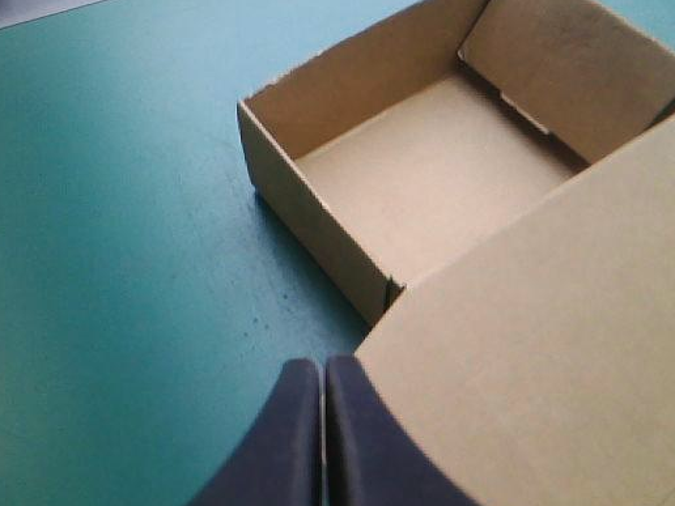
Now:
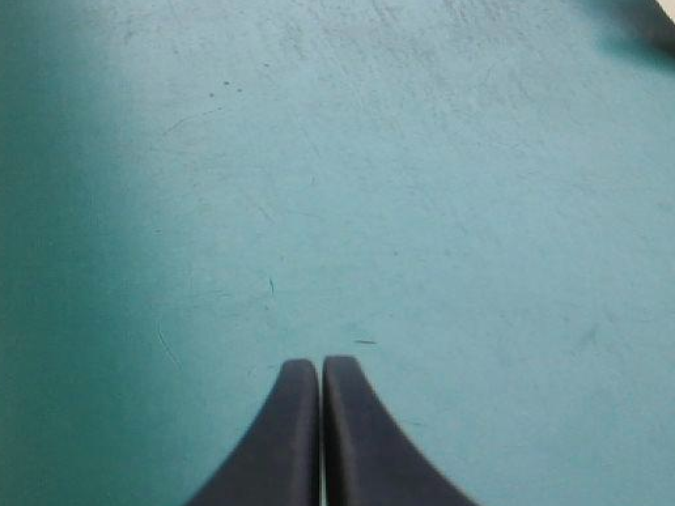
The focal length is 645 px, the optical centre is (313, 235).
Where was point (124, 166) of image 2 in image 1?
[187, 422]
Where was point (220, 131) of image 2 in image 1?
[255, 374]
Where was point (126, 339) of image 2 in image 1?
out of view
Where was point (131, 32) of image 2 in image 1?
[173, 274]
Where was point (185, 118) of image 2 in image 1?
[227, 364]
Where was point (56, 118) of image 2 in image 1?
[129, 378]
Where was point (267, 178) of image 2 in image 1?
hidden
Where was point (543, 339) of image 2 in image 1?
out of view
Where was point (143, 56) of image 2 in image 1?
[186, 301]
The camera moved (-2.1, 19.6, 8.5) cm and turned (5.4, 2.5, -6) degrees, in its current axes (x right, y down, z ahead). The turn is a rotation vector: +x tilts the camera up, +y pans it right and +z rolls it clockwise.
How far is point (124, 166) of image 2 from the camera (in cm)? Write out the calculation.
Match in image 1: (187, 422)
Lens distortion: small
With the camera's turn undone = (187, 422) rotated by (-5.4, -2.5, 6) degrees = (130, 476)
Shift in y = 476 − 166 = 310 px
Pixels from centre = 476 − 235 = 241 px
Depth = (focal length × move down − pixels from centre × move ahead) ÷ shift = (645 × 19.6 − 241 × 8.5) ÷ 310 = (12642 − 2048.5) ÷ 310 = 10593.5 ÷ 310 = 34.2 cm
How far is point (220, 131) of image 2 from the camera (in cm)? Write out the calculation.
Match in image 1: (255, 374)
Lens distortion: small
With the camera's turn undone = (255, 374) rotated by (-5.4, -2.5, 6) degrees = (207, 431)
Shift in y = 431 − 131 = 300 px
Pixels from centre = 431 − 235 = 196 px
Depth = (focal length × move down − pixels from centre × move ahead) ÷ shift = (645 × 19.6 − 196 × 8.5) ÷ 300 = (12642 − 1666) ÷ 300 = 10976 ÷ 300 = 36.6 cm
